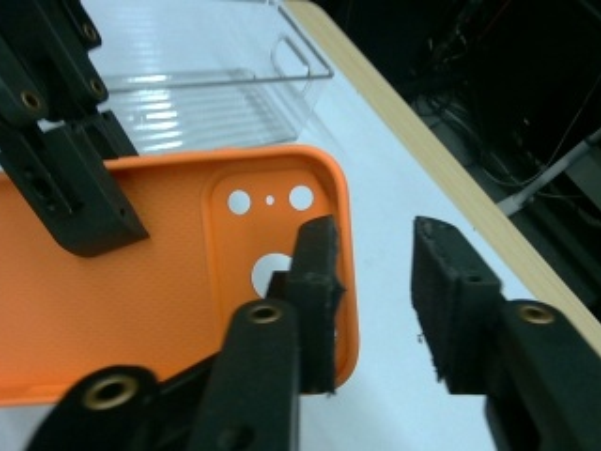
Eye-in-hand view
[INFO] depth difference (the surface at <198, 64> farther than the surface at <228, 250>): 24.3 cm
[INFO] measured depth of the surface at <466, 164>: 165.5 cm
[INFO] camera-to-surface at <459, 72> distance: 186.0 cm
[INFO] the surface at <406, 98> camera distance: 168.8 cm
